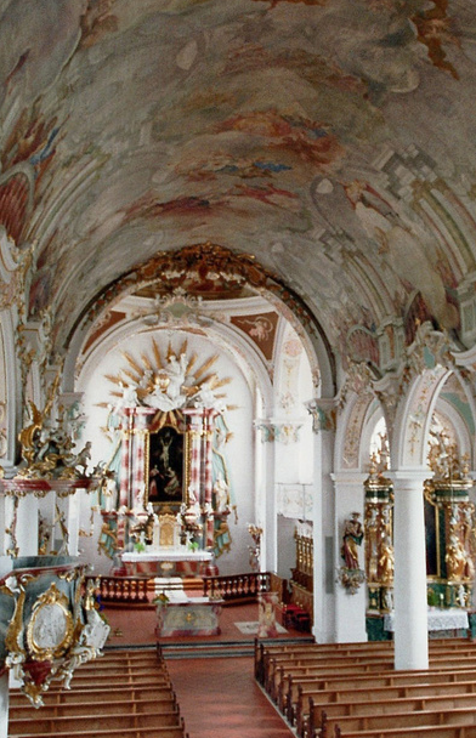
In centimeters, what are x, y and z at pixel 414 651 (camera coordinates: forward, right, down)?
(1775, 362, 575)

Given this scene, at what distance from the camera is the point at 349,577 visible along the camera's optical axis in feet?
71.7

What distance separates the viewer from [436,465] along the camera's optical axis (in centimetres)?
2398

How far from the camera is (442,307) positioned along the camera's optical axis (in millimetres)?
15723

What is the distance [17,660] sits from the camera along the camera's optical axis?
9432mm

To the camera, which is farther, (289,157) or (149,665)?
(149,665)

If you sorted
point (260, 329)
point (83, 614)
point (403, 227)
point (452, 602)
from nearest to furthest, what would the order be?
point (83, 614) < point (403, 227) < point (452, 602) < point (260, 329)

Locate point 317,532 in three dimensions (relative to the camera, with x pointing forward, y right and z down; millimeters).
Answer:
(22718, 2097, 4264)

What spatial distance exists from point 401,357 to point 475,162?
20.4ft

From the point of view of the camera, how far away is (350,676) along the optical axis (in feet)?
55.6

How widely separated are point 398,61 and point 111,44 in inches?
155

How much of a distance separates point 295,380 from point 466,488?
8906 millimetres

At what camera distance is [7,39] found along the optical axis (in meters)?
7.49

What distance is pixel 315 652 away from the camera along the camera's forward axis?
1981 cm

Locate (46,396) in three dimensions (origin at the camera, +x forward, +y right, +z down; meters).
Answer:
(17.84, -3.91, 0.54)

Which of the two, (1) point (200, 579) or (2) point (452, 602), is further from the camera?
(1) point (200, 579)

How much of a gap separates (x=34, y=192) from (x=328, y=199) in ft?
24.1

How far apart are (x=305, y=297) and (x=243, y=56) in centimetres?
1136

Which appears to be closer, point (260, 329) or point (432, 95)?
point (432, 95)

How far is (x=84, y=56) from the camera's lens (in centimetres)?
937

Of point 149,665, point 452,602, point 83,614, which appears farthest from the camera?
point 452,602

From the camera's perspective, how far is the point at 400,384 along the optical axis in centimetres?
1827

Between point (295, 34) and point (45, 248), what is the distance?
5.33 m
